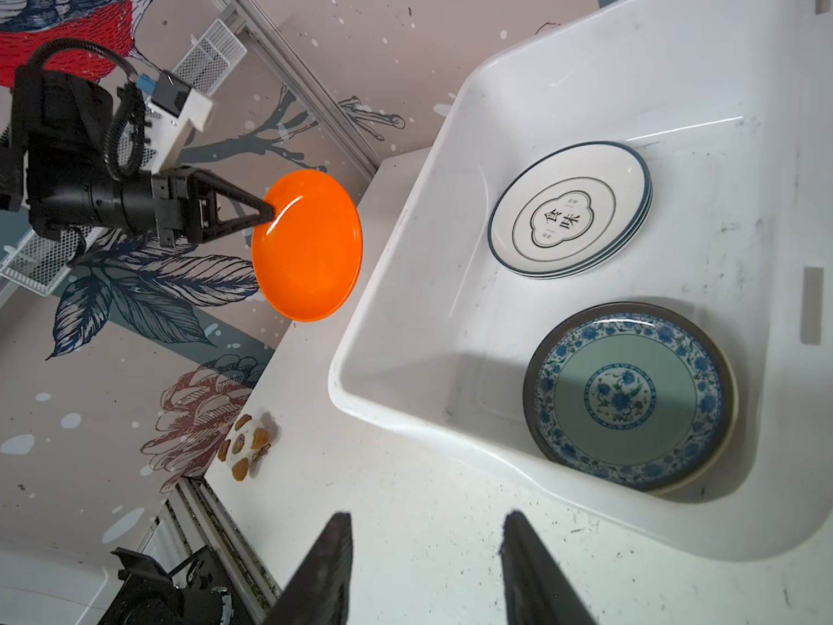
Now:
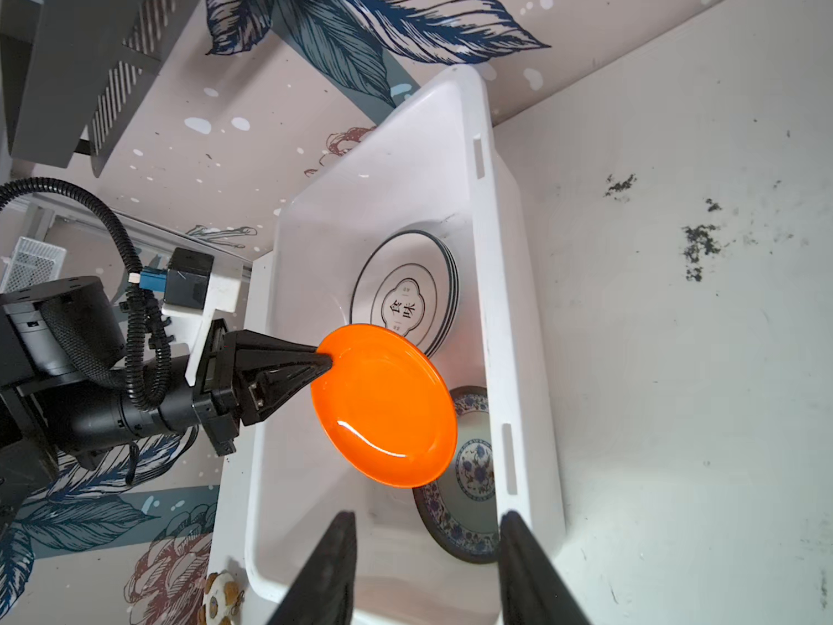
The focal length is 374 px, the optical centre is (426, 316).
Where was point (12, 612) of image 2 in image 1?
[73, 354]
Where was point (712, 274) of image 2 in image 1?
out of view
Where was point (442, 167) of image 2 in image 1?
[684, 71]
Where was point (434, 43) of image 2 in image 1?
out of view
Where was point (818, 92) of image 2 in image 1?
out of view
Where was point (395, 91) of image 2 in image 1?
out of view
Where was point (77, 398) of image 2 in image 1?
moved
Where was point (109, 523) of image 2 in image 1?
[175, 326]
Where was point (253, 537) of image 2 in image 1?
[346, 355]
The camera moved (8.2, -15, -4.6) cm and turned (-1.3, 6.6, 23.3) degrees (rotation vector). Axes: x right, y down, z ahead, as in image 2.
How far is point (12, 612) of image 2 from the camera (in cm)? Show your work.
Match in image 1: (73, 354)
Lens distortion: small, but non-square pixels can throw off triangulation
Depth by eye: about 56.4 cm
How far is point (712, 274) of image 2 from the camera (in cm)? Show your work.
Match in image 1: out of view, so can't triangulate
Depth by eye: about 30.1 cm
